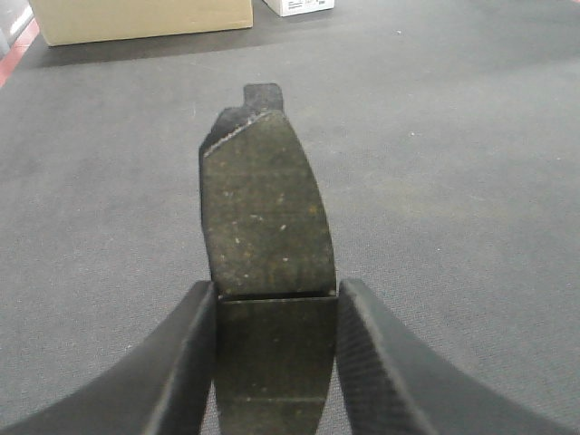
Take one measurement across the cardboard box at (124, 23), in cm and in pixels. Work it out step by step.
True size ≈ 45.7 cm
Endpoints: (37, 23), (253, 23)
Size in the image = 253 - 37 = 216 px
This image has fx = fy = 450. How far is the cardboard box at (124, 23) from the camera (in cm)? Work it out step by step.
Depth = focal length × true size / size in the image = 450 × 45.7 / 216 = 95.2 cm
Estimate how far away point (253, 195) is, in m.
0.129
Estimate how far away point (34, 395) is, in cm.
36.1
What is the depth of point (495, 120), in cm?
65.6
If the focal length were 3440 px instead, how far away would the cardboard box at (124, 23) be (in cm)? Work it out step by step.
Depth = focal length × true size / size in the image = 3440 × 45.7 / 216 = 727.8 cm
